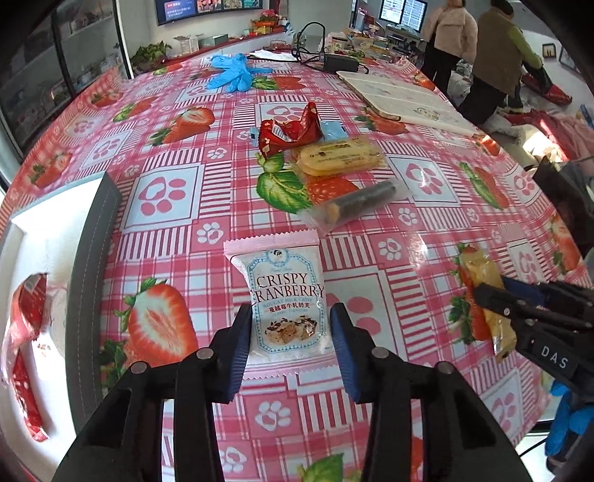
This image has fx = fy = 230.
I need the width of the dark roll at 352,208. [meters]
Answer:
0.019 meters
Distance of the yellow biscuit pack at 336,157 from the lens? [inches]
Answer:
7.1 inches
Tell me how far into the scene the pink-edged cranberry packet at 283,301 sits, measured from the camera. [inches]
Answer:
4.5 inches
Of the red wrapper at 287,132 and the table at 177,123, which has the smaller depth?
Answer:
the red wrapper
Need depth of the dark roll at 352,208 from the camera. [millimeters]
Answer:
157 millimeters
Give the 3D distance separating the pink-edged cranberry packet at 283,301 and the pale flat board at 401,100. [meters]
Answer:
0.374 meters
